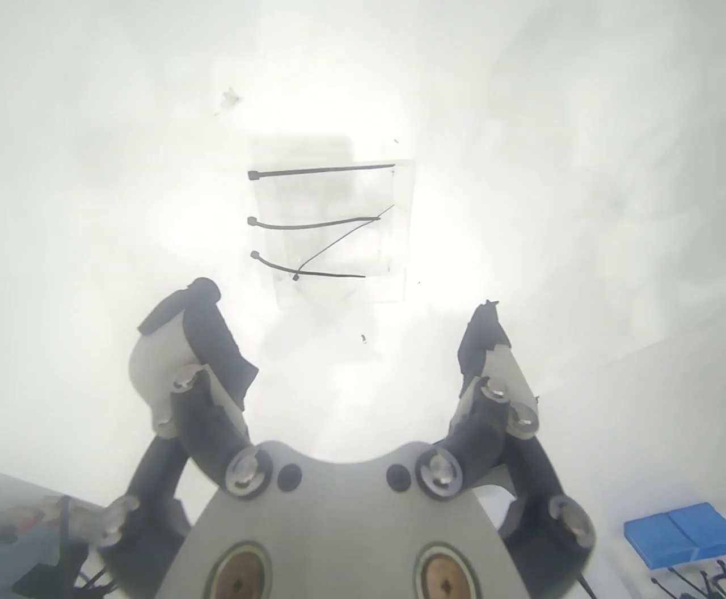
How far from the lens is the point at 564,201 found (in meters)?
0.199

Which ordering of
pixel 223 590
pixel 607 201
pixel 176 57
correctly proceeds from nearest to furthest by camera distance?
pixel 223 590
pixel 176 57
pixel 607 201

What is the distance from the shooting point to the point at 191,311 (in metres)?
0.098

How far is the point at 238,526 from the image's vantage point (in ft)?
0.167

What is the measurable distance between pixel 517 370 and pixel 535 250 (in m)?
0.174

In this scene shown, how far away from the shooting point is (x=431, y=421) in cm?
32.1

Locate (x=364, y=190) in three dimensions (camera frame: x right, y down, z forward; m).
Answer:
(0.011, -0.079, 0.187)

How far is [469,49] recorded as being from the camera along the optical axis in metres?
0.153

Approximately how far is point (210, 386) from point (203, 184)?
159 millimetres

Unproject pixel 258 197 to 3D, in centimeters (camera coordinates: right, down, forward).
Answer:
(-6.6, -7.3, 18.5)

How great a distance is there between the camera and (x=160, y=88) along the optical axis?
0.504 ft

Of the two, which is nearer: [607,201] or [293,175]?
[293,175]

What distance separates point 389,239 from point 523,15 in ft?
0.482

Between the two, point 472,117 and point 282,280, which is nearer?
point 472,117

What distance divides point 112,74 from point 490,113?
235 millimetres

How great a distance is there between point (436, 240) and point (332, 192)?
9.2cm

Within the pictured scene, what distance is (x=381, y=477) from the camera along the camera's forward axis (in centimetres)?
5.8

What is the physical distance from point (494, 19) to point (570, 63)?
57 mm

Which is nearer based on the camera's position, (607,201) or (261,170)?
(261,170)

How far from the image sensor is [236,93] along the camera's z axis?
0.156m

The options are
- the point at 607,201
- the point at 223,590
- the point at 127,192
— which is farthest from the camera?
the point at 607,201

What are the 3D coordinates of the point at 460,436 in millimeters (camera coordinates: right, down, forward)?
(31, 38, 70)

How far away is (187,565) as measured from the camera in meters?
0.046
